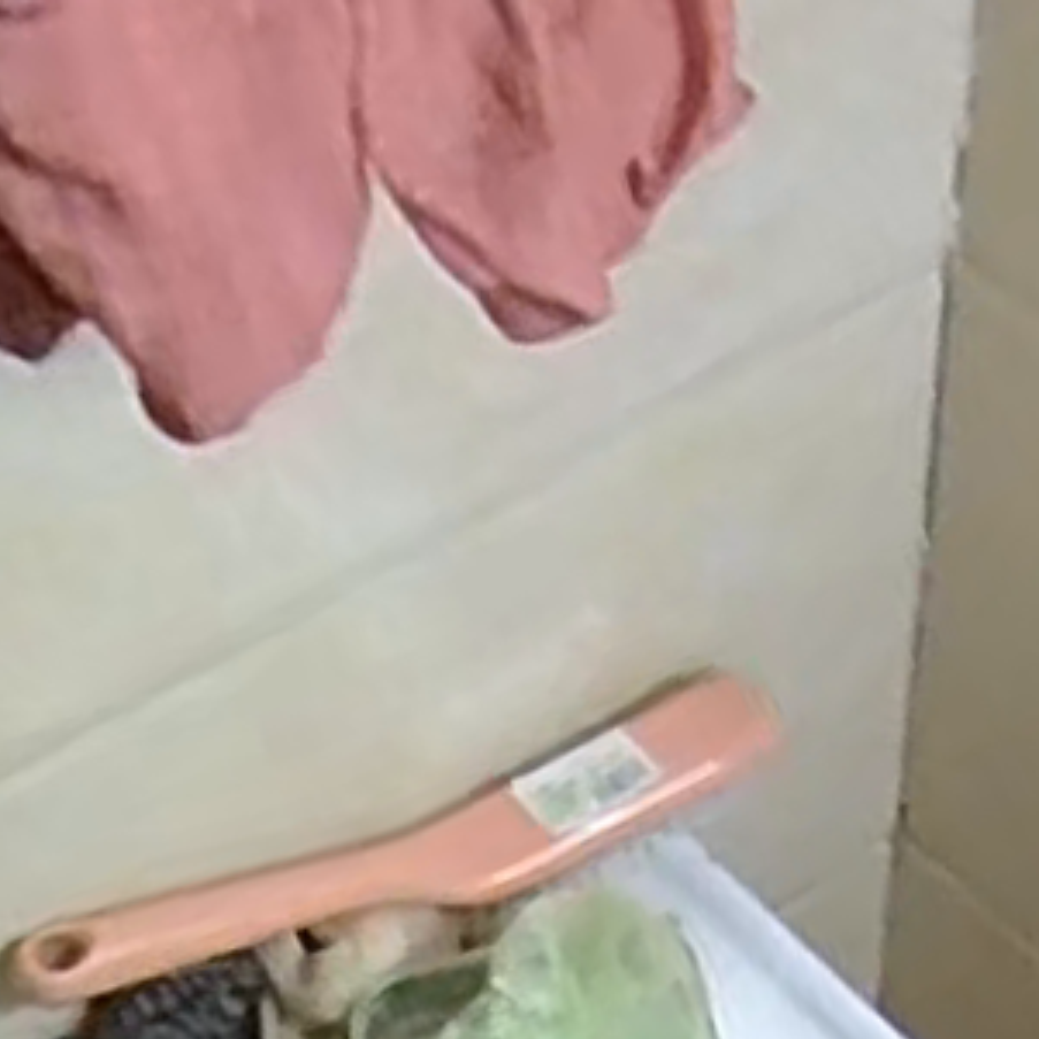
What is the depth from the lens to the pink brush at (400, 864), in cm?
64.8
